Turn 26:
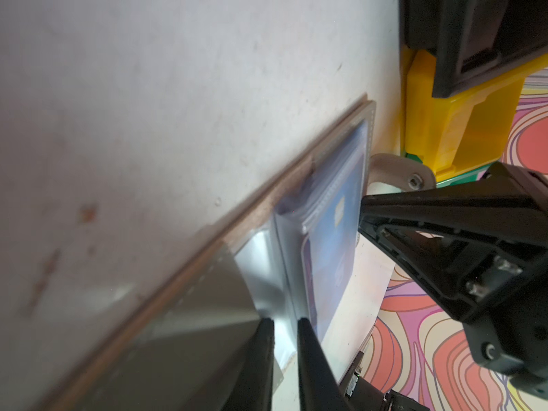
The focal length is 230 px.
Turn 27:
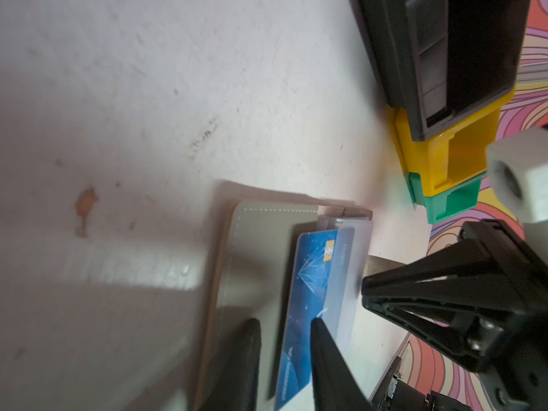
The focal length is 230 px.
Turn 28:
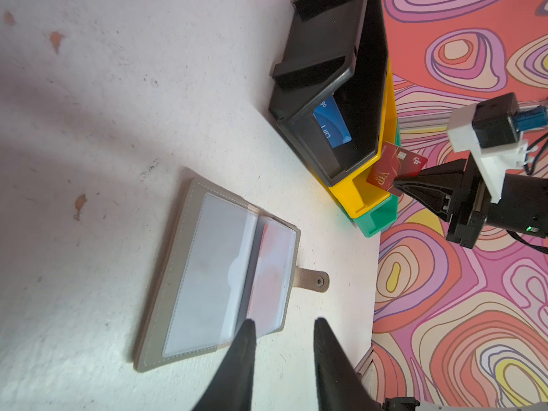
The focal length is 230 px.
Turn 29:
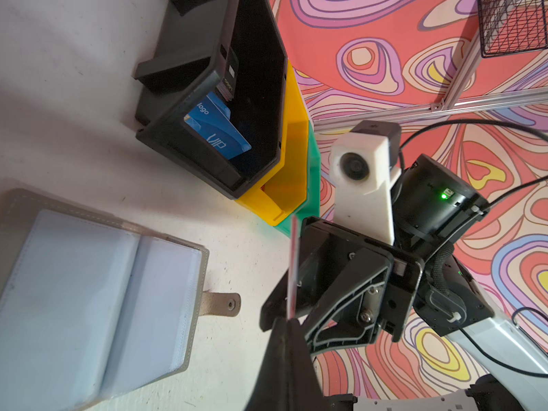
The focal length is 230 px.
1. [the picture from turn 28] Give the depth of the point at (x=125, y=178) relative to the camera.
~5 in
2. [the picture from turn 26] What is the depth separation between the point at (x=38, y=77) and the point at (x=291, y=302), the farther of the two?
~3 in
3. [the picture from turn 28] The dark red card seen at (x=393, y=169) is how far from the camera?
~13 in
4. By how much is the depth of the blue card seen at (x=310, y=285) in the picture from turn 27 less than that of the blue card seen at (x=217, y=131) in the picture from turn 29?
3 in
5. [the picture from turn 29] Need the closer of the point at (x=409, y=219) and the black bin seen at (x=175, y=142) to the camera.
the black bin seen at (x=175, y=142)
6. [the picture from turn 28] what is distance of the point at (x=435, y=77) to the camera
~25 in
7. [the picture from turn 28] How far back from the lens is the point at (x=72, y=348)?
~4 in
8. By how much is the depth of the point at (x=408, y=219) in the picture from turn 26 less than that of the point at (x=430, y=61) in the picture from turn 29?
19 in
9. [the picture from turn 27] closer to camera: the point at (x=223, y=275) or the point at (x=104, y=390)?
the point at (x=104, y=390)
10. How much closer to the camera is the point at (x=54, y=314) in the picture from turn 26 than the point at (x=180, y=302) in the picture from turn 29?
7 in
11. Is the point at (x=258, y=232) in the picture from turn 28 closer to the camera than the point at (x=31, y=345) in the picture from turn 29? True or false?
false
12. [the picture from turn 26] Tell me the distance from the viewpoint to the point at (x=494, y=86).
~5 in
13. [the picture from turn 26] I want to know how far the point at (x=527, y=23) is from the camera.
~4 in
